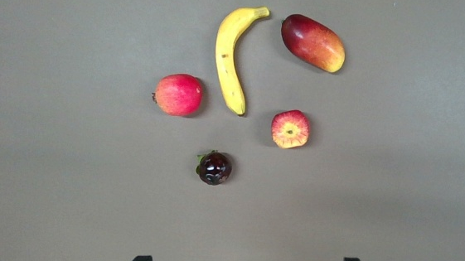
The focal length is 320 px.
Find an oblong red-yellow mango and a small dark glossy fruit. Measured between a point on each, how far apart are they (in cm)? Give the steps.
Oblong red-yellow mango: pixel (313, 42), depth ≈ 52.1 cm
Small dark glossy fruit: pixel (215, 168), depth ≈ 57.2 cm
Gap across the image ≈ 26.6 cm
Depth gap = 57.2 − 52.1 = 5.1 cm
Distance = √(gap across the image² + depth gap²) = √(26.6² + 5.1²) = 27.1 cm
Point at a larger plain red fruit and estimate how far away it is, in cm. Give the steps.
Position in the image: (179, 94)
Opposite edges: (154, 95), (202, 95)
Size in pixels = 202 − 154 = 48 px
Real size ≈ 8.1 cm
Distance = focal length × real size ÷ size in pixels = 320 × 8.1 ÷ 48 = 54.0 cm
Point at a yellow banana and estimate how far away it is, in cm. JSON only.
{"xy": [230, 54], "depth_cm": 55.3}
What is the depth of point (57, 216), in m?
0.662
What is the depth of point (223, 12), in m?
0.576
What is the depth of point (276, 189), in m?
0.622
